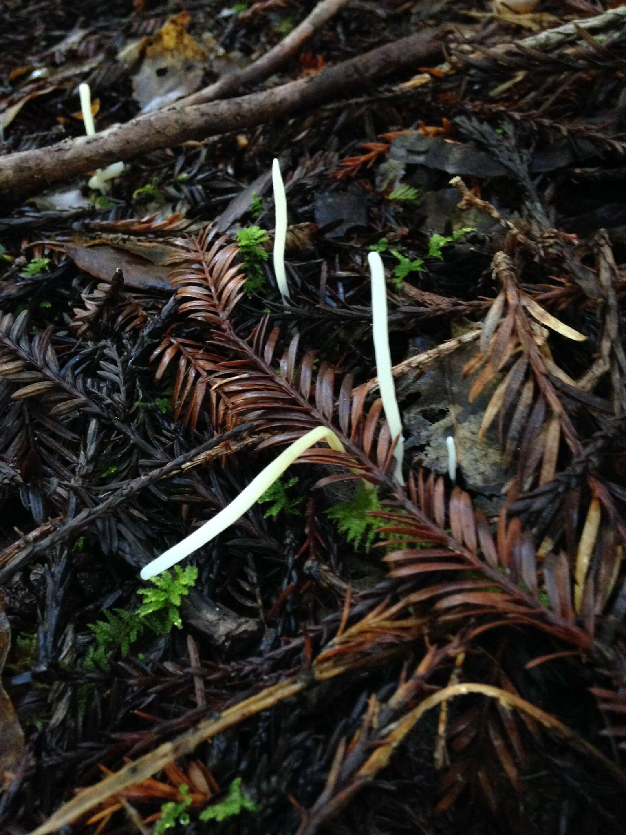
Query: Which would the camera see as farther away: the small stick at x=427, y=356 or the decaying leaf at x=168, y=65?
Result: Farther: the decaying leaf
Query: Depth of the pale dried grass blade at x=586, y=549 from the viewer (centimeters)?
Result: 13 centimeters or so.
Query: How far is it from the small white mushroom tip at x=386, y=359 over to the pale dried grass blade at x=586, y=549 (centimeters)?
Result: Around 5 centimeters, point to point.
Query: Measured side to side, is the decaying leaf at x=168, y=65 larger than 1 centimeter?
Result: yes
